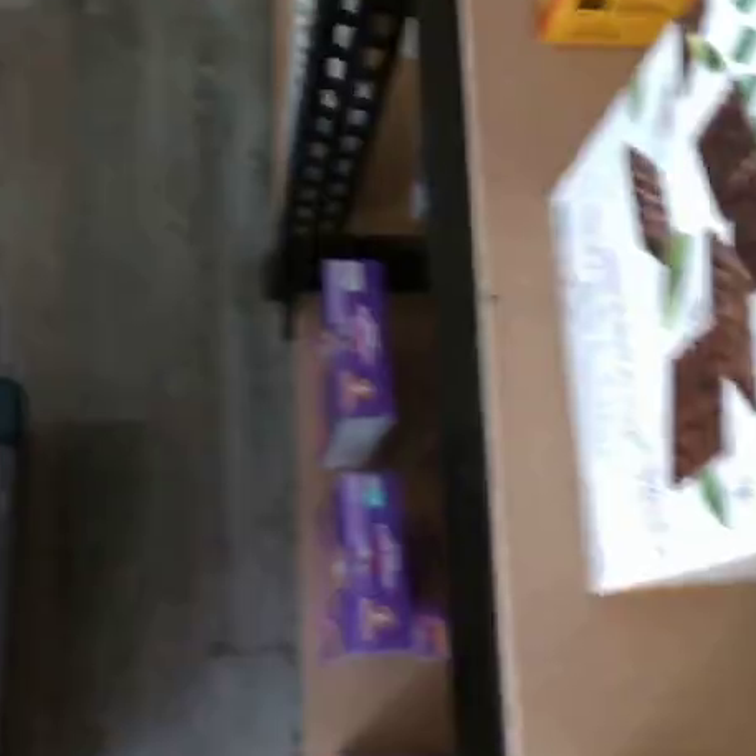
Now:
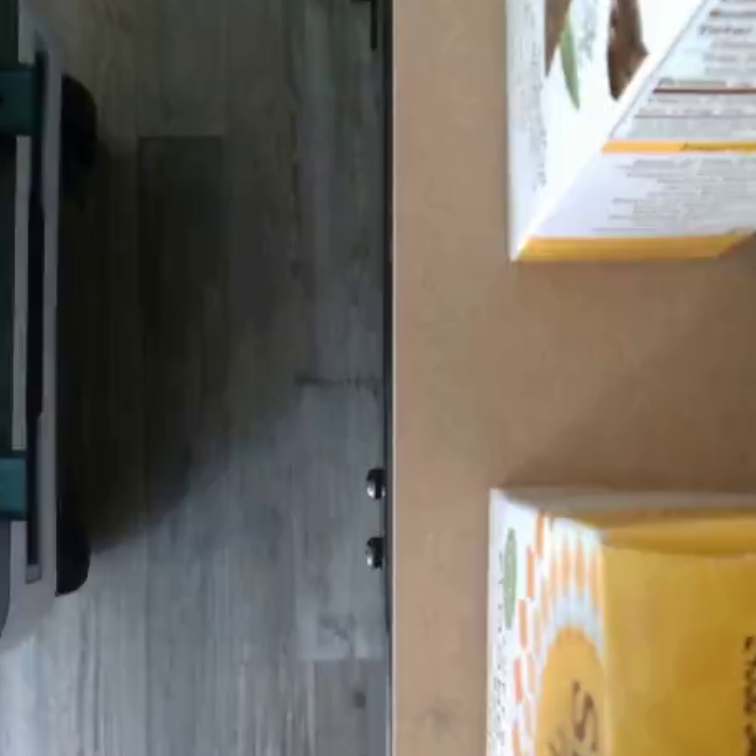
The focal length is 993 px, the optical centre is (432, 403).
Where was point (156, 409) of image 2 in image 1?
[66, 692]
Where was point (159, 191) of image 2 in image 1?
[78, 472]
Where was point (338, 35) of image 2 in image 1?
[252, 330]
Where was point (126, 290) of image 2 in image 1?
[40, 570]
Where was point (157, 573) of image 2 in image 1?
out of view
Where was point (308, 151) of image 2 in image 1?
[225, 432]
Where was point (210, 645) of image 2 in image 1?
out of view
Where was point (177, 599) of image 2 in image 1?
out of view
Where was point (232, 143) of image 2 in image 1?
[152, 426]
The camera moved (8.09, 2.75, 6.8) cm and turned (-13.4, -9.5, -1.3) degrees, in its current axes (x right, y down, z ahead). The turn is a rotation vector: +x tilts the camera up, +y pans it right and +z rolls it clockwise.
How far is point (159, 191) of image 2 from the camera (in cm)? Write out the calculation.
In image 1: (78, 472)
Lens distortion: small
With the camera's turn undone = (78, 472) rotated by (13.4, 9.5, 1.3) degrees = (254, 234)
Disparity in x = 254 - 159 = 95 px
Pixels from centre = 254 - 432 = -178 px
Depth = (focal length * move right - pixels from centre * move ahead) / disparity = (993 * 8.09 - (-178) * 6.8) / 95 = (8033.37 - (-1210.4)) / 95 = 9243.77 / 95 = 97.3 cm
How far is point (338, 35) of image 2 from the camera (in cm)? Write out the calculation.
In image 1: (252, 330)
Lens distortion: small
With the camera's turn undone = (252, 330) rotated by (13.4, 9.5, 1.3) degrees = (419, 88)
Disparity in x = 419 - 338 = 81 px
Pixels from centre = 419 - 432 = -13 px
Depth = (focal length * move right - pixels from centre * move ahead) / disparity = (993 * 8.09 - (-13) * 6.8) / 81 = (8033.37 - (-88.4)) / 81 = 8121.77 / 81 = 100.3 cm
